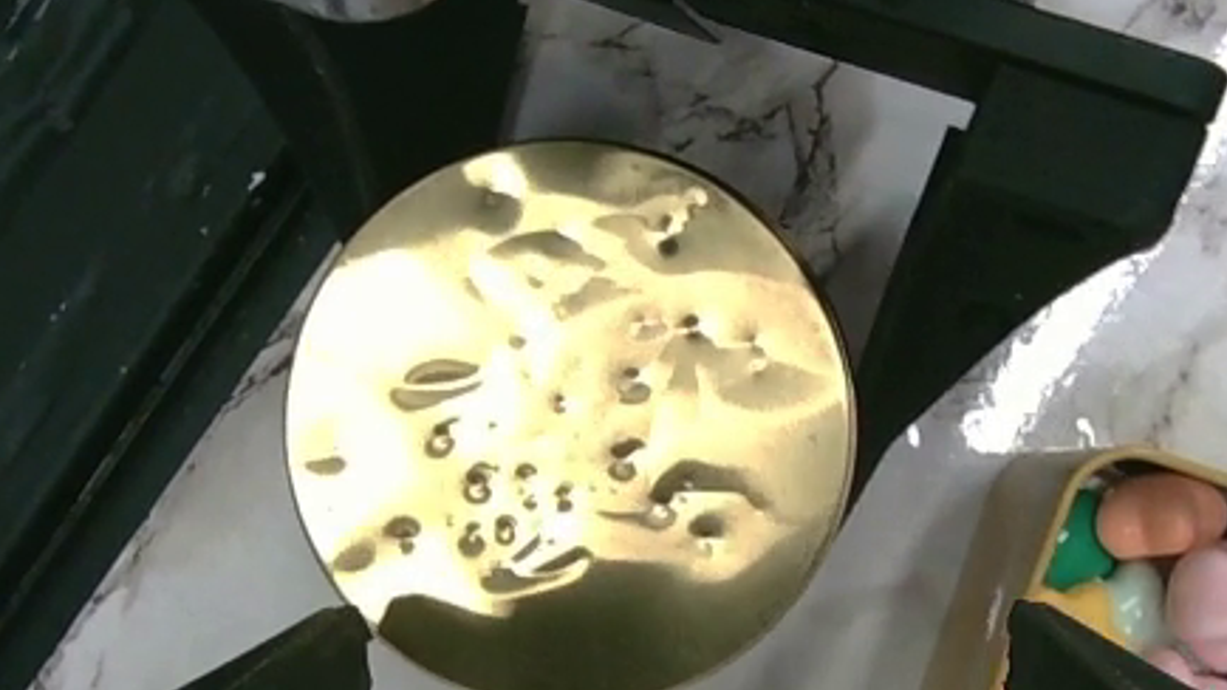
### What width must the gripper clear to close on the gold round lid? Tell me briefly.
I'd estimate 8.0cm.

